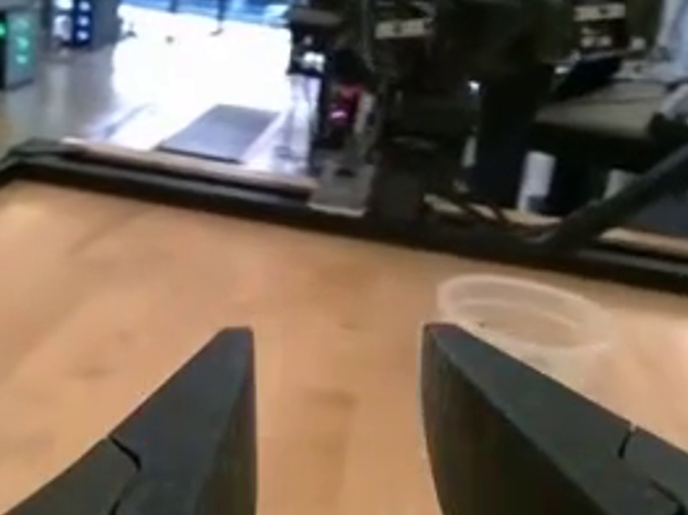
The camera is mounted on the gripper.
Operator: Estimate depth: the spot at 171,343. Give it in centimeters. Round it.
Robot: approximately 52 centimeters
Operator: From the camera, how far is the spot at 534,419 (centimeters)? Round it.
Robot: approximately 8 centimeters
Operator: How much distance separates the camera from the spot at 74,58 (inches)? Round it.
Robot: approximately 216 inches
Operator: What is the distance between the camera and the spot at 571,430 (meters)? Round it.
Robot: approximately 0.08 meters
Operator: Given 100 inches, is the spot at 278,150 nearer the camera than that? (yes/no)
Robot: no
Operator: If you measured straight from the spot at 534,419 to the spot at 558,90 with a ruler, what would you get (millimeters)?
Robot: approximately 1262 millimeters
